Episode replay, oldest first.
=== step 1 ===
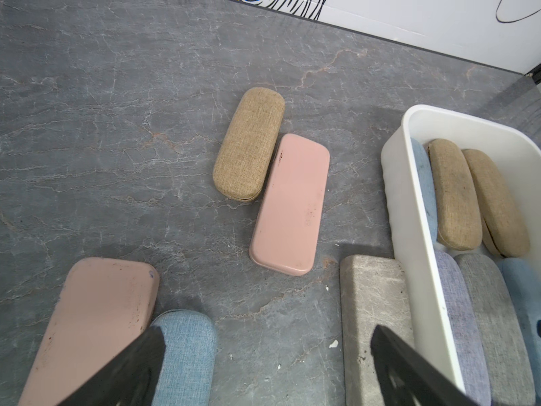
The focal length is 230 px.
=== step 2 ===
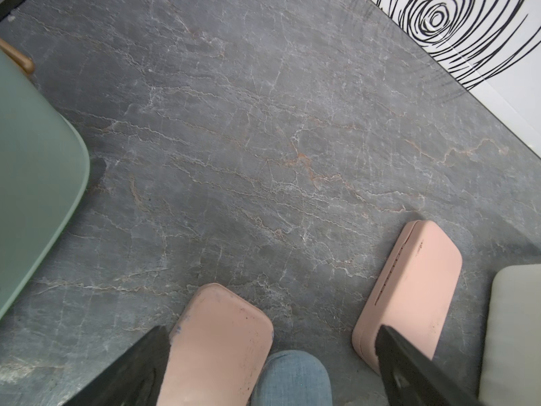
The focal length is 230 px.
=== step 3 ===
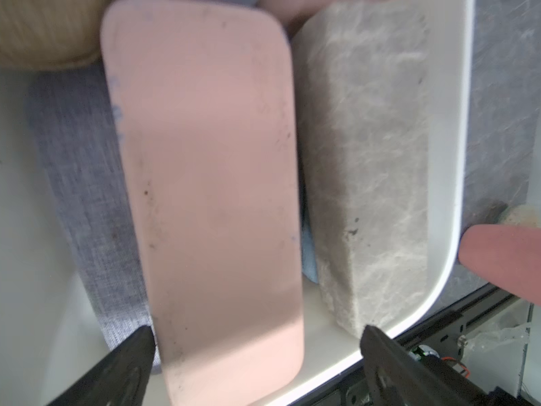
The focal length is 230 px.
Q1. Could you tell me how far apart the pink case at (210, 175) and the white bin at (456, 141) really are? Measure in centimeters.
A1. 14.8

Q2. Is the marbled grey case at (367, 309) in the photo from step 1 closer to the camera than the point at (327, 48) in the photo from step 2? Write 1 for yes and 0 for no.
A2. 1

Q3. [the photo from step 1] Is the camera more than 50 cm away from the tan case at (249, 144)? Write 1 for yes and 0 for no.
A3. 0

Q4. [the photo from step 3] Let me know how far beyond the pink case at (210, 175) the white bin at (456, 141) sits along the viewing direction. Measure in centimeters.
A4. 5.7

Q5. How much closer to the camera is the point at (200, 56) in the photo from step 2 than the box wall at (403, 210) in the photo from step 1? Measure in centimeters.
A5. 4.7

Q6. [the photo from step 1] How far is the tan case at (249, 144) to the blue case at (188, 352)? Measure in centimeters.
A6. 20.3

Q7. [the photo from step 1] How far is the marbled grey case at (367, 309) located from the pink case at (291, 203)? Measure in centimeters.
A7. 13.0

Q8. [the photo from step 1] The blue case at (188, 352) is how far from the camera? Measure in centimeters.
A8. 18.4

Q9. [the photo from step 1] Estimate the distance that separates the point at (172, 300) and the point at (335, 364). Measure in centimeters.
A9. 18.1

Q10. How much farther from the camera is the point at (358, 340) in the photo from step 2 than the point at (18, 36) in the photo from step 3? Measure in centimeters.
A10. 14.9

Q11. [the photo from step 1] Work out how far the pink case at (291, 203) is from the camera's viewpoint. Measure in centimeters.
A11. 26.0

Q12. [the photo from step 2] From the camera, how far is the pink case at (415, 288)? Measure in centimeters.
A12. 22.9

